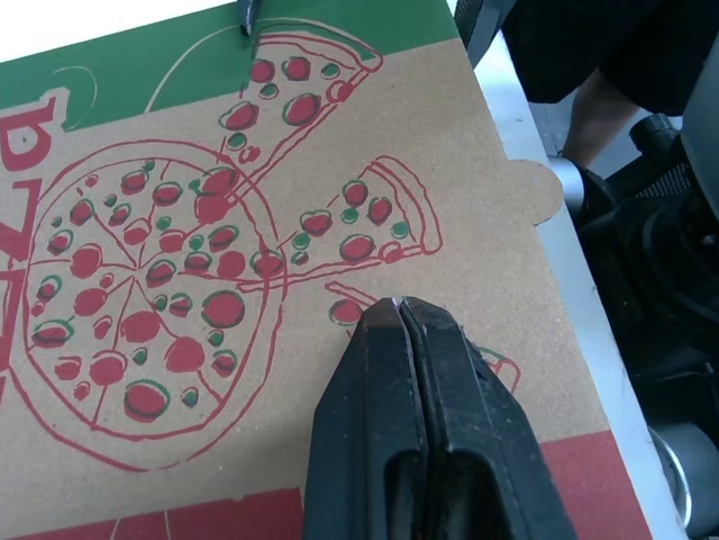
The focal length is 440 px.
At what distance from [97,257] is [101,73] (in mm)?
73

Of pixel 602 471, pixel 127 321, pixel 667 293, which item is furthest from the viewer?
pixel 667 293

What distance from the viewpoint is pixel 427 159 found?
119 millimetres

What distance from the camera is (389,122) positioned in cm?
12.6

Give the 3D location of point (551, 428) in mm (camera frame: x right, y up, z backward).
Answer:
(38, -32, -87)

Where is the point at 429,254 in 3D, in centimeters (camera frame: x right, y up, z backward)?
(1.7, 0.3, -10.8)

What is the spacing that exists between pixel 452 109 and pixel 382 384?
0.291 ft

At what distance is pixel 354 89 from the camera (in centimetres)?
13.3

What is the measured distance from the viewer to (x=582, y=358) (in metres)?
0.095

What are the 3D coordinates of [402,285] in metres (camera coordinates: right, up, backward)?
(0.010, -0.004, -0.106)

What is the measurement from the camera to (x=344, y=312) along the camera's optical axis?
106mm

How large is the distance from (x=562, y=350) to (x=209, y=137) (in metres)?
0.115

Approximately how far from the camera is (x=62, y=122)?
150 mm

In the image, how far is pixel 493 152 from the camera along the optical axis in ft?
0.388

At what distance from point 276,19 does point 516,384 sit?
0.137 m

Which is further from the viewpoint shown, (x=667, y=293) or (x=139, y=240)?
(x=667, y=293)

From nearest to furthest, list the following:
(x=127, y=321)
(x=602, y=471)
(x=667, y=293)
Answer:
1. (x=602, y=471)
2. (x=127, y=321)
3. (x=667, y=293)

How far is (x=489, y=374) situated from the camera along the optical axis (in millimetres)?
69

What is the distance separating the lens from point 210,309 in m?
0.114

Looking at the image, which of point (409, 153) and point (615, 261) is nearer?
point (409, 153)

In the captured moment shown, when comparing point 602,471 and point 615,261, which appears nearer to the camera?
point 602,471

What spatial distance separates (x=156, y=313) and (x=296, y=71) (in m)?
0.084

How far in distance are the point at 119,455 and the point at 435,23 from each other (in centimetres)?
14.7
